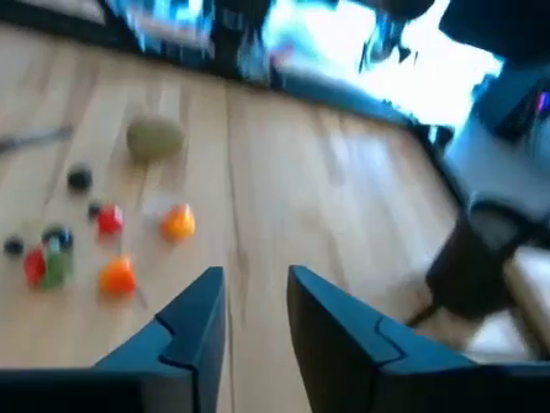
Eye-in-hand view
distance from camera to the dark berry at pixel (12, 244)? about 331 mm
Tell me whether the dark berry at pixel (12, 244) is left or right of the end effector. left
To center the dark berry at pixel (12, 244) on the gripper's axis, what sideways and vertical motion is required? 187 mm to the left; 80 mm down
